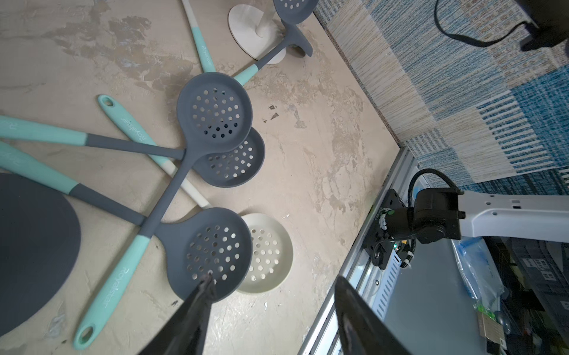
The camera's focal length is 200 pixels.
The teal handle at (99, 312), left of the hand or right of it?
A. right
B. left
B. left
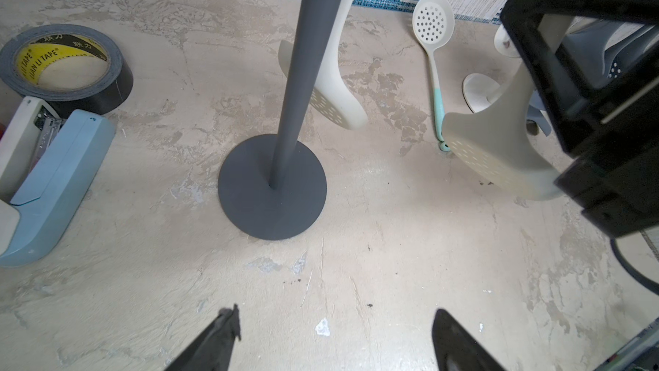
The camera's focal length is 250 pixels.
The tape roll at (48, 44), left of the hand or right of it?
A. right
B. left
B. left
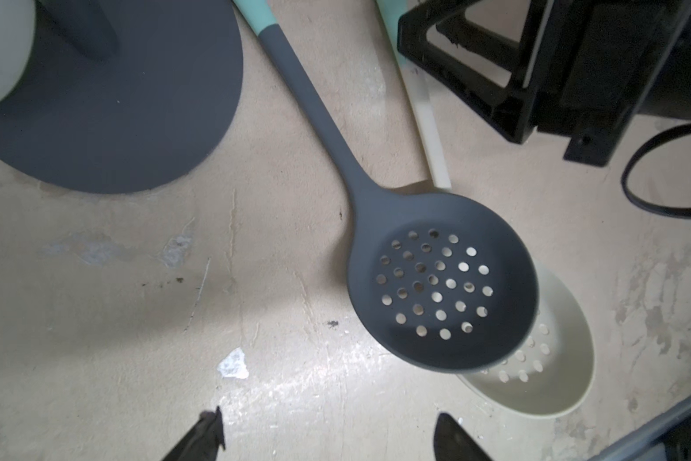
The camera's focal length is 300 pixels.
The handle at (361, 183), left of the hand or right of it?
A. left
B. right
B. right
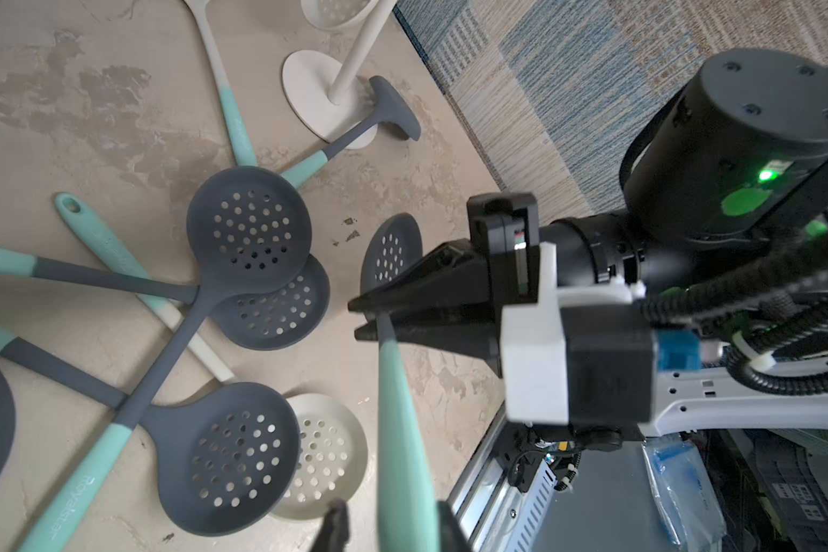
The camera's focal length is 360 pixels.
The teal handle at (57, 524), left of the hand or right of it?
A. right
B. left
B. left
